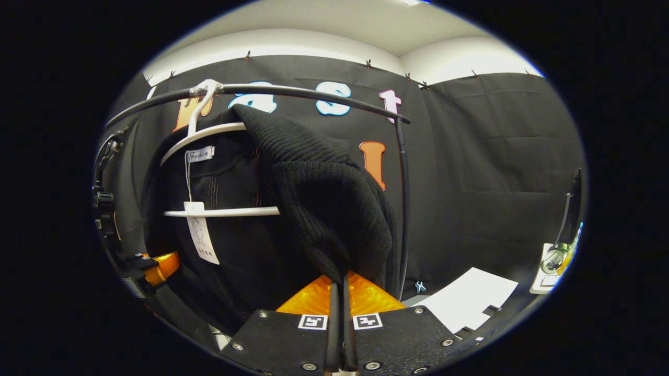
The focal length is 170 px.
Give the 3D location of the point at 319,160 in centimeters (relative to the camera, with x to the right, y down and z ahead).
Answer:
(-1.1, -2.3, 10.4)

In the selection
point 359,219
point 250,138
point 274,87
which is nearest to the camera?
point 359,219

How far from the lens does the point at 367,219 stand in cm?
10.9

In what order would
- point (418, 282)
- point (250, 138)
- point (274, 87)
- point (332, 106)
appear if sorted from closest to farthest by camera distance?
point (250, 138), point (274, 87), point (332, 106), point (418, 282)

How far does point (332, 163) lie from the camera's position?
0.106 m

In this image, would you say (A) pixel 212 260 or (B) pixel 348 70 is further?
(B) pixel 348 70

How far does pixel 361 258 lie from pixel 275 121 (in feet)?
0.451

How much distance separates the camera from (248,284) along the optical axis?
14.9cm

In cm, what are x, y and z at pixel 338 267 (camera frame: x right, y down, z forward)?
(0.2, 6.8, 11.9)

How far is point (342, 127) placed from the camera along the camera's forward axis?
0.808 metres

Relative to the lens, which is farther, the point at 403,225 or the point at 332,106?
the point at 332,106

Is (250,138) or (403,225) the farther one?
(403,225)

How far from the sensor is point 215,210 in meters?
0.138

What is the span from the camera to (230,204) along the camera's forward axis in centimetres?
13.8

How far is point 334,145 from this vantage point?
11.4 centimetres

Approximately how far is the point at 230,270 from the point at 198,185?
0.118 metres

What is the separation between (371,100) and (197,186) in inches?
40.63

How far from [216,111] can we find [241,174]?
77.6 centimetres

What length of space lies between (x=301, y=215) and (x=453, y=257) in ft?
4.559

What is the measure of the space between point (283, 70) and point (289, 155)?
964 mm

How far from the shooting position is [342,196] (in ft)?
0.366

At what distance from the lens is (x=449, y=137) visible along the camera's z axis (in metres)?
0.979

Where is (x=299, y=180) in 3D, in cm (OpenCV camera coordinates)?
(-2.3, -0.8, 10.1)
